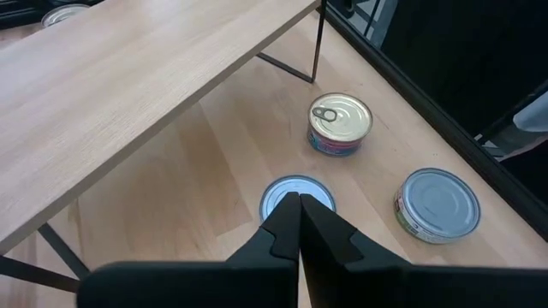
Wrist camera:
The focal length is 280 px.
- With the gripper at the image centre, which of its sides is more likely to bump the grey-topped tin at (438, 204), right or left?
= right
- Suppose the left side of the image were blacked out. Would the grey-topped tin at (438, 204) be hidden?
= no
